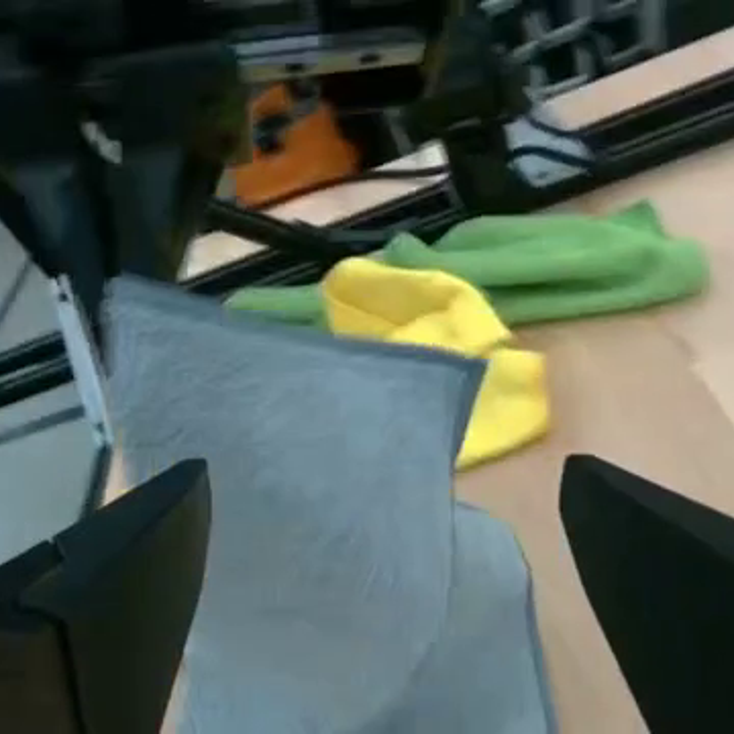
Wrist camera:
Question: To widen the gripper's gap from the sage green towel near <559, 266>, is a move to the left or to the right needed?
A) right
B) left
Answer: B

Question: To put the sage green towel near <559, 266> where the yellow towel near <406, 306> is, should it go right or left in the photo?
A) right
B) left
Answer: B

